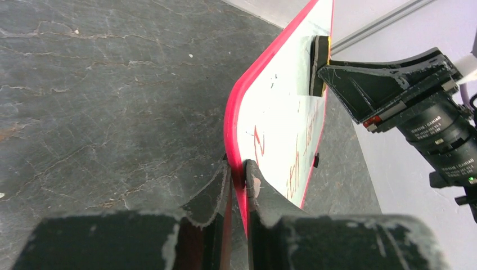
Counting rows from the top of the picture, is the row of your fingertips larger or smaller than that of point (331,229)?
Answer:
smaller
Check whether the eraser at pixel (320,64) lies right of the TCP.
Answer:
yes
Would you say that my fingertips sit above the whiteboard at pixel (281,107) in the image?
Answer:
no
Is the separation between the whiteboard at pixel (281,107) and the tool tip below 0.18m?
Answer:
yes
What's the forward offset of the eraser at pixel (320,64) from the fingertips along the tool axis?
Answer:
0.168m
